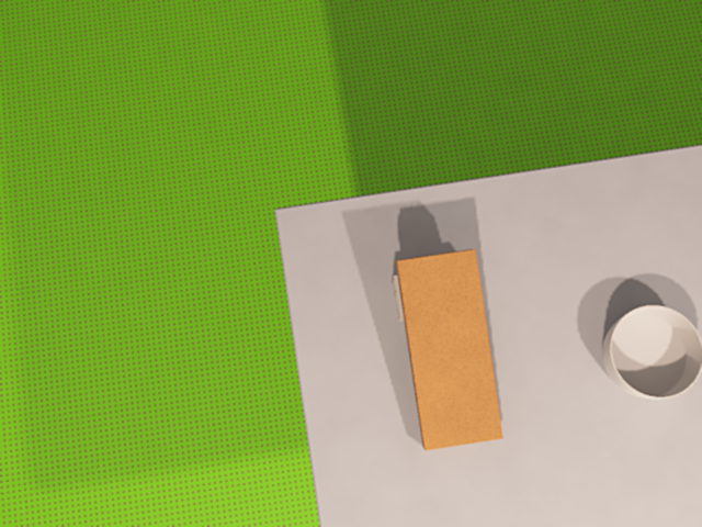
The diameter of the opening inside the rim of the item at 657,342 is 8.9 cm.
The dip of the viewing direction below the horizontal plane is 78°.
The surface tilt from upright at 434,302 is 77°.
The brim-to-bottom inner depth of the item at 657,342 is 3.4 cm.
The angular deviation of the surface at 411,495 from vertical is 90°.
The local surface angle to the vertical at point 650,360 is 90°.
